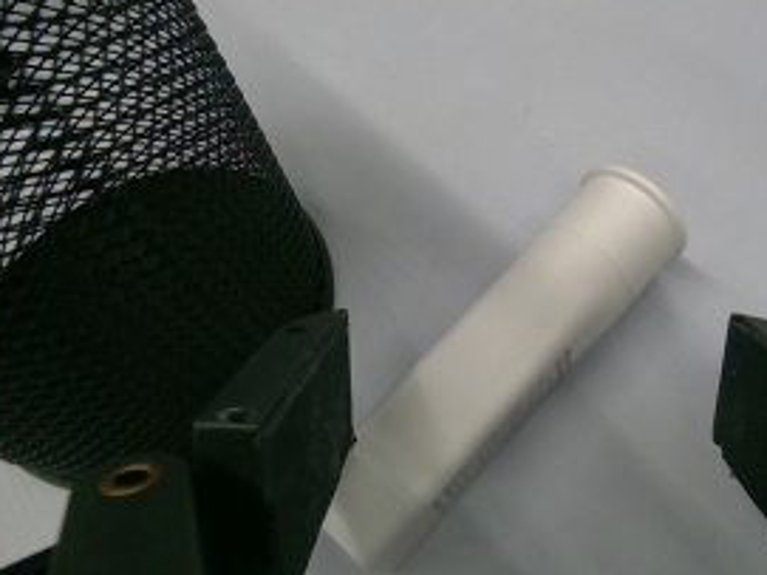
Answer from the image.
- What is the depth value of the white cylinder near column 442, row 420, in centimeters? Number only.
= 10.8
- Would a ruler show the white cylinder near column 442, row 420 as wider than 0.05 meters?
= no
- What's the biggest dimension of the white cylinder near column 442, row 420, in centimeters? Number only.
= 9.0
